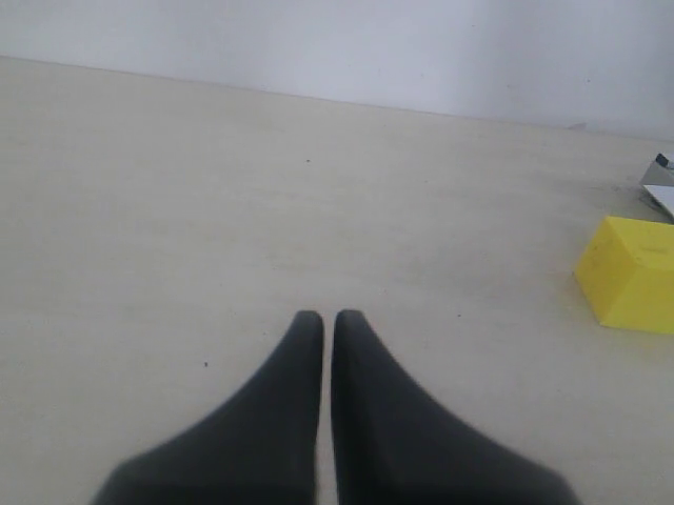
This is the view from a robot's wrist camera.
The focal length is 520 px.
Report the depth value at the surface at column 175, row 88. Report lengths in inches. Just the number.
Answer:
25.1
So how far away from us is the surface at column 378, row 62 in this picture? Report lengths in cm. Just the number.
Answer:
64.7
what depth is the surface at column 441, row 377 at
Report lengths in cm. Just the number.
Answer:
32.8
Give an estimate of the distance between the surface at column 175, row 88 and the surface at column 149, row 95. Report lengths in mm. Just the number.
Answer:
36
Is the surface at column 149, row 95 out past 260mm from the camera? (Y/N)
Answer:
Y
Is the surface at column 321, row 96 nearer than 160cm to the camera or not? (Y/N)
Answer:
Y
